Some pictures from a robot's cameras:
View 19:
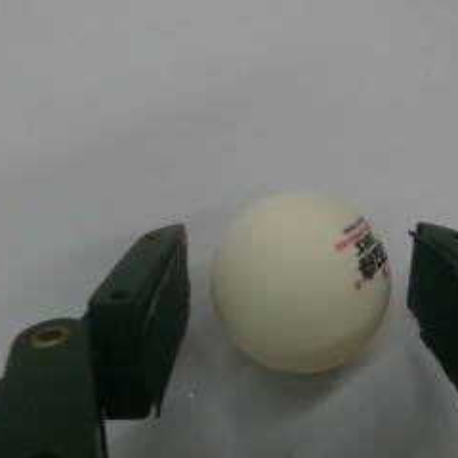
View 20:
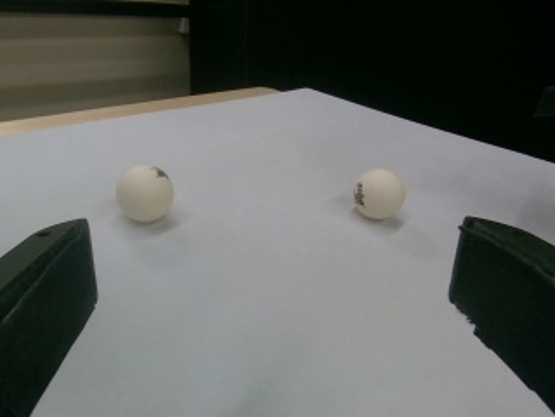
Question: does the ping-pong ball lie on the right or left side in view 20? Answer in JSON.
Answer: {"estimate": "left"}

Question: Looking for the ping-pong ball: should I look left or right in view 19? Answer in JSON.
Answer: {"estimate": "right"}

